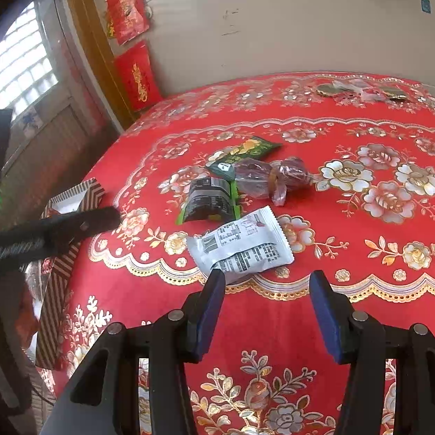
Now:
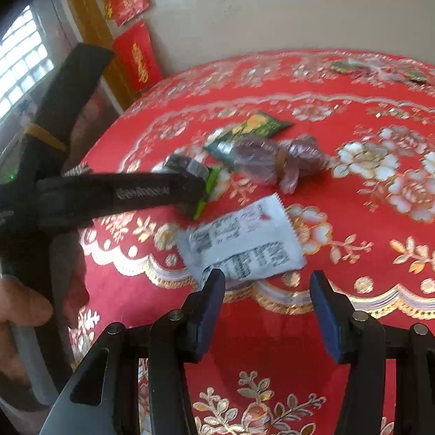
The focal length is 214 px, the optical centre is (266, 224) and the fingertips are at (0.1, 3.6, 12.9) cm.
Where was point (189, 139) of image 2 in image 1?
[192, 160]
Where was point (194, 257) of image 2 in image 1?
[203, 257]
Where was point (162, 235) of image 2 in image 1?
[171, 242]
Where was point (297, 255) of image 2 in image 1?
[287, 253]
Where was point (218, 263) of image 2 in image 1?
[223, 260]
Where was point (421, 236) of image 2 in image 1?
[392, 235]
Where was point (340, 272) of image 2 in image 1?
[323, 266]
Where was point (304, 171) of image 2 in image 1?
[291, 187]
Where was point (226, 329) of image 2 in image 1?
[229, 316]
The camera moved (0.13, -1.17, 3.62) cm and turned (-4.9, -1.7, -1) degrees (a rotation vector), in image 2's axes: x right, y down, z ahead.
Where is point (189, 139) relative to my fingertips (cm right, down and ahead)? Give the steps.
Match in image 1: (192, 160)
Lens distortion: too large to triangulate
Depth by eye ≈ 25.6 cm
Right of the camera ≈ -10.3 cm
Down from the camera ≈ -11.3 cm
From the fingertips = (right, down, depth) − fingertips = (-10.3, -11.3, 25.6) − (0.1, 3.6, 12.9) = (-10.4, -14.9, 12.7) cm
Would the fingertips close on that exact spot? no
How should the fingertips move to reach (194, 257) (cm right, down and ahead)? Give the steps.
Match in image 1: (203, 257)
Lens distortion: small
Without the rotation = (203, 257) rotated by (4.9, 1.7, 1) degrees = (210, 237)
Shift in y = 237 − 257 = -20 px
Pixels from centre = 237 − 224 = 13 px
Depth = (focal length × move down − pixels from centre × move ahead) / shift = (214 × (-1.17) − 13 × 3.62) / (-20) = (-250.38 − 47.06) / (-20) = -297.44 / (-20) = 14.9 cm
Right of the camera ≈ -5.2 cm
Down from the camera ≈ 2.4 cm
From the fingertips = (right, down, depth) − fingertips = (-5.2, 2.4, 14.9) − (0.1, 3.6, 12.9) = (-5.3, -1.2, 2.0) cm
Would the fingertips close on that exact spot? no
